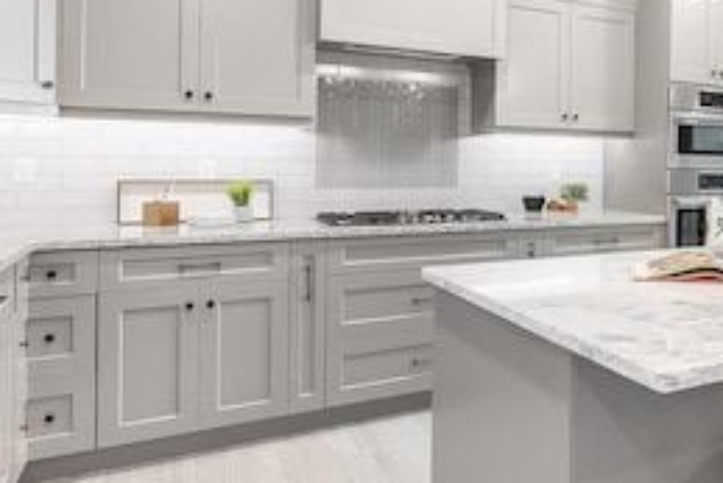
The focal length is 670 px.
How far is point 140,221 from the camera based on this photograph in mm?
3466

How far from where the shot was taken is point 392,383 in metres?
3.35

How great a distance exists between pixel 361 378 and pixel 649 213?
77.5 inches

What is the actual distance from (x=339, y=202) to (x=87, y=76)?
1.30m

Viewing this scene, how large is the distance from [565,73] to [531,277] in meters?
2.34

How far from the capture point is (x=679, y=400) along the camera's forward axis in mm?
1385

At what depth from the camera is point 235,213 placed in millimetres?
3460

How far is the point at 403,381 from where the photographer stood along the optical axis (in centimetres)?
336

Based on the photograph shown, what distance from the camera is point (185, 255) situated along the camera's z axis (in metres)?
3.03

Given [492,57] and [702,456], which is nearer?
[702,456]

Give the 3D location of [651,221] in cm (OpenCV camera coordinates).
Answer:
(172, -11, 363)

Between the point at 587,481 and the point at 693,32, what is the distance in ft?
10.7

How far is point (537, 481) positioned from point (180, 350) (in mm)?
1936

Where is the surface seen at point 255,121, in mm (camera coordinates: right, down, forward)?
(-458, -601, 3416)

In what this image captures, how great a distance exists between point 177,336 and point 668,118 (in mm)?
2829

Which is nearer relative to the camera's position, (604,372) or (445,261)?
(604,372)

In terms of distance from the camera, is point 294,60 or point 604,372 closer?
point 604,372

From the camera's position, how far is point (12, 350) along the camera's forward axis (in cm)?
269

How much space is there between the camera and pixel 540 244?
3419mm

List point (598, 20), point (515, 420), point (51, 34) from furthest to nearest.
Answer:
point (598, 20), point (51, 34), point (515, 420)

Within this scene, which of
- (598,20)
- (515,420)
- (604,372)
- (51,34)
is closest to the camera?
(604,372)

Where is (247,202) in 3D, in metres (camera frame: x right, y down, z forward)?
(-0.48, -0.21, 3.42)

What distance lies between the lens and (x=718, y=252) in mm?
1985
